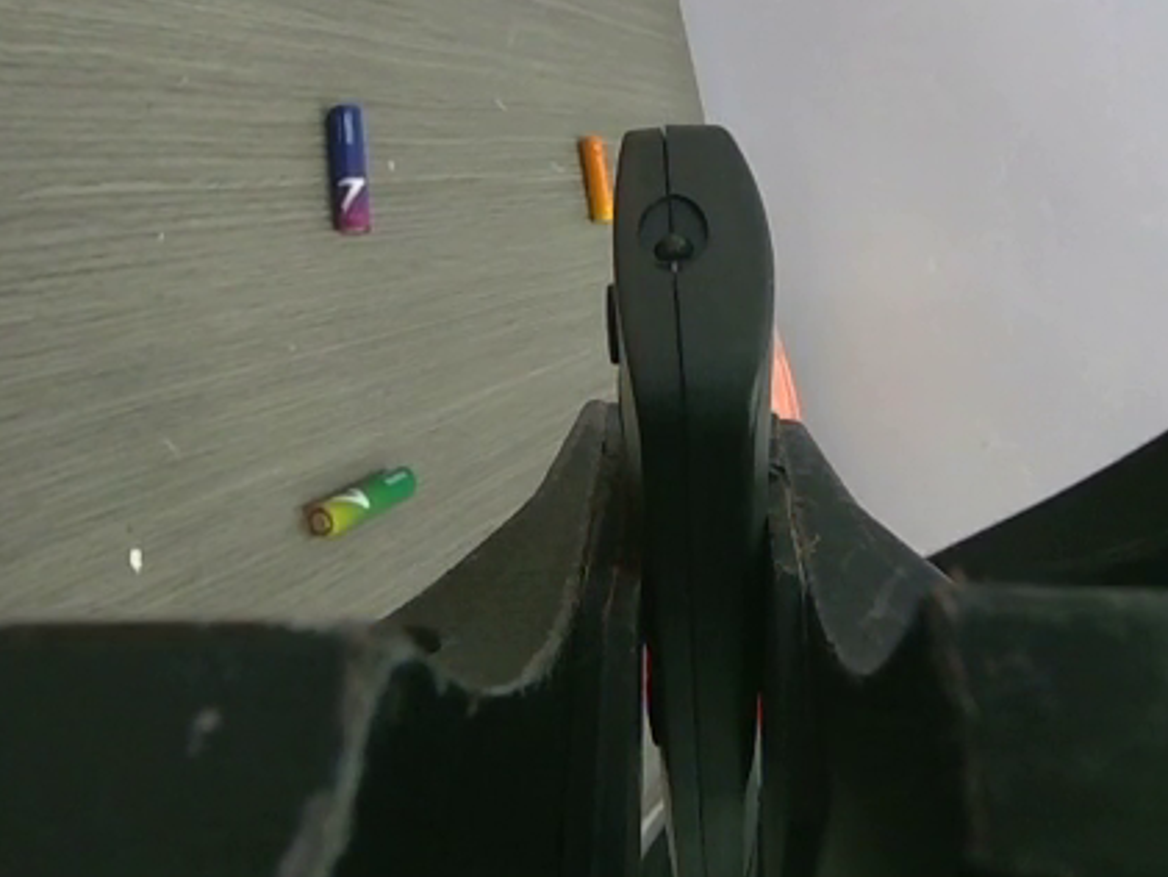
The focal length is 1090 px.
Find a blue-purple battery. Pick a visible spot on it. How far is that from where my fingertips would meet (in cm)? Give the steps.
Where the fingertips would meet: pixel (702, 436), depth ~ 14.9 cm
Blue-purple battery: pixel (350, 187), depth ~ 35.4 cm
Forward = object depth - fingertip depth = 35.4 - 14.9 = 20.5 cm
Right of the fingertips ~ -11.9 cm
Down from the fingertips ~ -5.6 cm
Distance = sqrt(forward**2 + right**2 + down**2) = sqrt(20.5**2 + (-11.9)**2 + (-5.6)**2) = 24.4 cm
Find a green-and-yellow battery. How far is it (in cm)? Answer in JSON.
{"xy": [375, 492], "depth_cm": 33.3}
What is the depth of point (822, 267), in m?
0.772
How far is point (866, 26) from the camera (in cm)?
74.8
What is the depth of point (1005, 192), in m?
0.733
